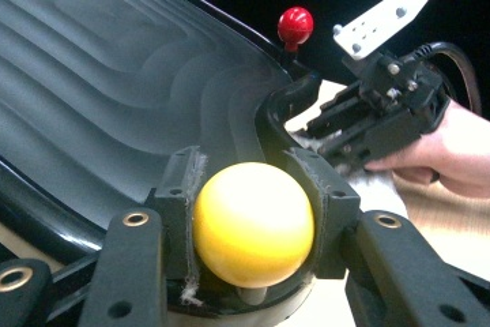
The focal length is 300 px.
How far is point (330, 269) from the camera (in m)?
0.081
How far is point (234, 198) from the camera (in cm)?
8.1
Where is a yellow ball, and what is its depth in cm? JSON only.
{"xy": [253, 224], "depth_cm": 7.6}
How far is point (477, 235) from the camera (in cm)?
26.0
